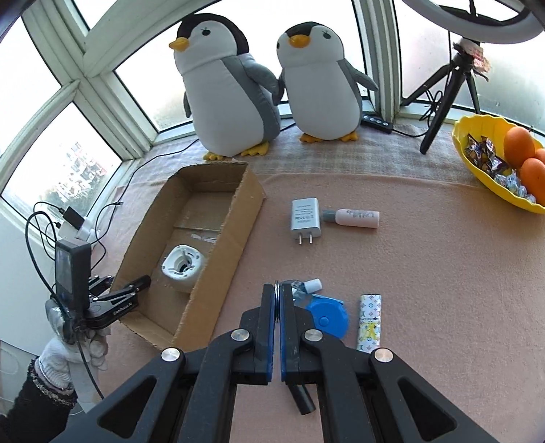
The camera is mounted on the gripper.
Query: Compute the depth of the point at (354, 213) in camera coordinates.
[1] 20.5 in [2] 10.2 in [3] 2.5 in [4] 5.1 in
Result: 2
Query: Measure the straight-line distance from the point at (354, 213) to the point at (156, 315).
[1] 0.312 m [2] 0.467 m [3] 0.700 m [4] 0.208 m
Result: 1
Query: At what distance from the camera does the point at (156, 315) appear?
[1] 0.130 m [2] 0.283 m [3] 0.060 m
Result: 2
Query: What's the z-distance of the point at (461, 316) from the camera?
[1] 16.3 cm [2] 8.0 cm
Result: 1
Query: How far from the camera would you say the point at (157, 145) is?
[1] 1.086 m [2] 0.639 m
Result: 2
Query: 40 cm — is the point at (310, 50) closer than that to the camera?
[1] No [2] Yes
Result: 2
